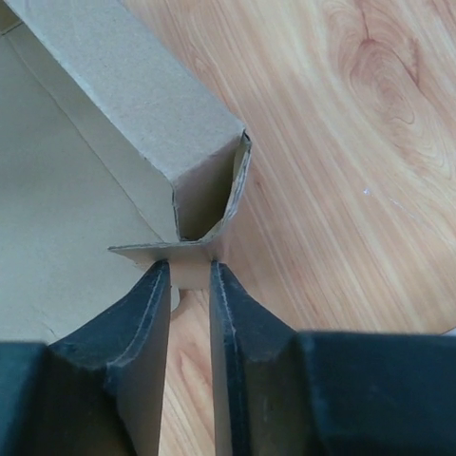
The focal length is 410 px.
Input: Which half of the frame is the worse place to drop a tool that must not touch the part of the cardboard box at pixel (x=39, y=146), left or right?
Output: left
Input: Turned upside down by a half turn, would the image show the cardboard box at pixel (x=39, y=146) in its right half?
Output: yes
